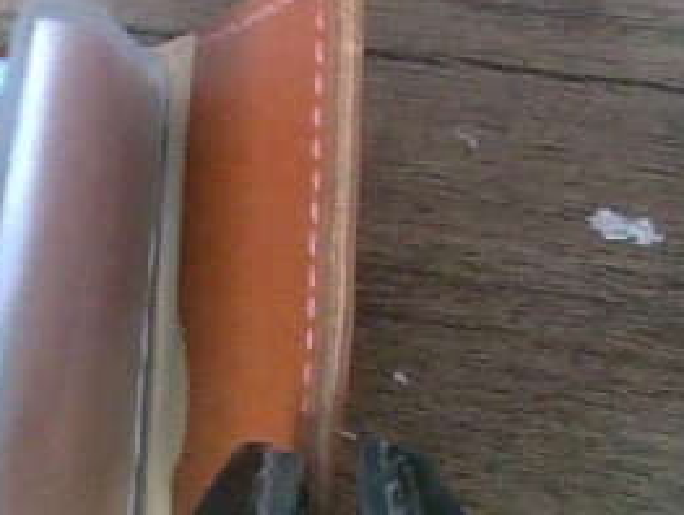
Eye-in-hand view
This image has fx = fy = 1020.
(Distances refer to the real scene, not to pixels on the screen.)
Let me check the distance from the spot at <599, 412> to the spot at <544, 154>.
~3.6 cm
camera to the spot at <474, 50> distance pls
~14.8 cm
What's the depth of the spot at <599, 412> in this frame?
~14.2 cm
